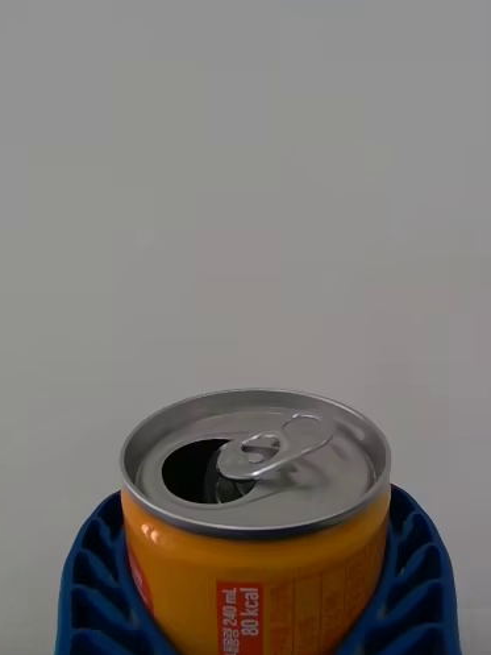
The range from the camera to pixel (x=231, y=30) is 27.6 centimetres.
Pixel (x=369, y=123) appears at a camera distance of 27.6 centimetres.
The distance from pixel (x=71, y=156) to pixel (x=161, y=272) is 8.3 centimetres.
From the viewpoint of this photo, pixel (x=188, y=158) is 28.6 centimetres away.
The distance between the camera and pixel (x=323, y=170) comes out to 28.1 centimetres.
The 3D distance between pixel (x=231, y=30) and pixel (x=188, y=158) comes to 7.2 centimetres.
Pixel (x=71, y=156) sits 29.1 centimetres from the camera.
